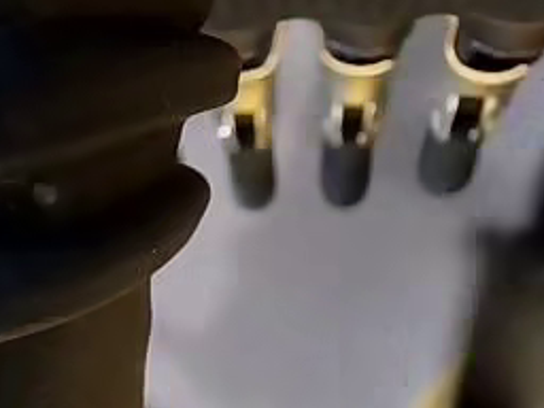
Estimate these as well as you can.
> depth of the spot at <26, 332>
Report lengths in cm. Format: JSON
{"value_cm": 5.5}
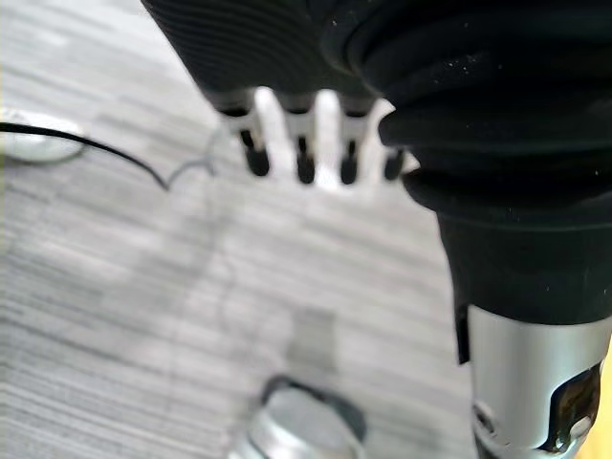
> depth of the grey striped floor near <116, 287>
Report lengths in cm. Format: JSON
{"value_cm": 46.9}
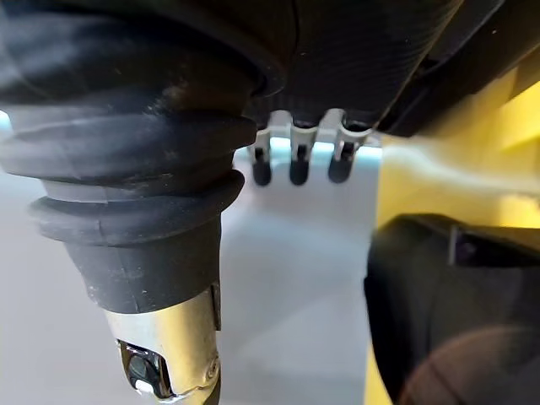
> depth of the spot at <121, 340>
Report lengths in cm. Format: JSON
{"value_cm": 7.3}
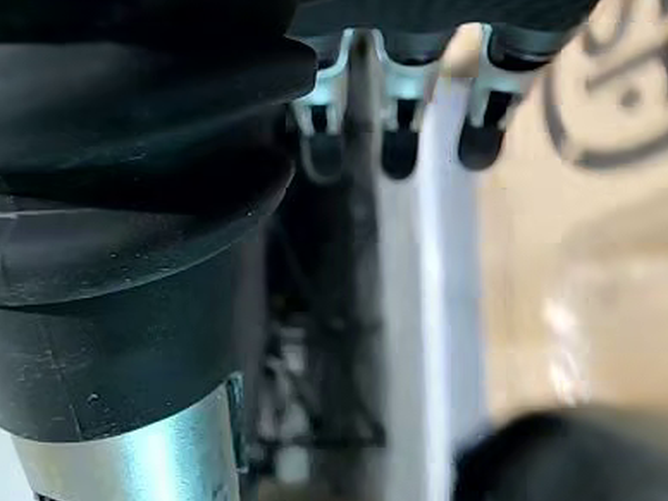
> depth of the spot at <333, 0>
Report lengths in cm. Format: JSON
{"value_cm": 7.6}
